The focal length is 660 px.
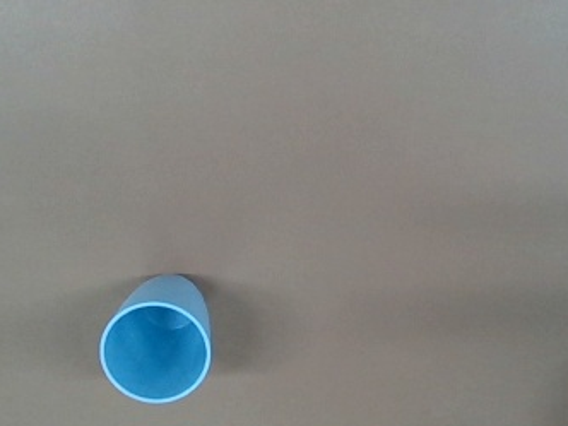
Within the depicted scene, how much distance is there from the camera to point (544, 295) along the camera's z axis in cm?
57.9

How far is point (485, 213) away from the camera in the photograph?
561mm

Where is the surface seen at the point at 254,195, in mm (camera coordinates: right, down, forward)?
(-25, -14, 554)

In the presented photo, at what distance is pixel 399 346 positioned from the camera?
1.927 ft

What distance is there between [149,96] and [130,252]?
0.432 ft

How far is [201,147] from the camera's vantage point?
0.544 meters

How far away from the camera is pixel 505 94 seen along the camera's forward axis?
53.9 centimetres

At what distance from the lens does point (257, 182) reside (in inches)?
21.70

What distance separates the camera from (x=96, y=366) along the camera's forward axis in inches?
23.08

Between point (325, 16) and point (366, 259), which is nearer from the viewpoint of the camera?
point (325, 16)

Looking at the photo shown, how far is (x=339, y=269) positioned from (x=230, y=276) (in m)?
0.094

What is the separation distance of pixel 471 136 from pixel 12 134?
37.3cm

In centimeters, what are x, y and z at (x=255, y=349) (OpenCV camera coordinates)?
(-2.5, 12.2, 58.6)

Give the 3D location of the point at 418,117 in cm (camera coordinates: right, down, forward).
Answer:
(10.9, -7.8, 54.1)

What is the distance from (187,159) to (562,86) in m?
0.311

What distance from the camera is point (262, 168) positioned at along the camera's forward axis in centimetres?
54.9

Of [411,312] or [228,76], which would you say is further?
[411,312]

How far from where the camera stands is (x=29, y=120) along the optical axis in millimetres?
536

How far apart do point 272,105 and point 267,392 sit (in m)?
0.256

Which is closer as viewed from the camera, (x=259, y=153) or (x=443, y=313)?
(x=259, y=153)

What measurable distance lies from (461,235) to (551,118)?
0.120 metres
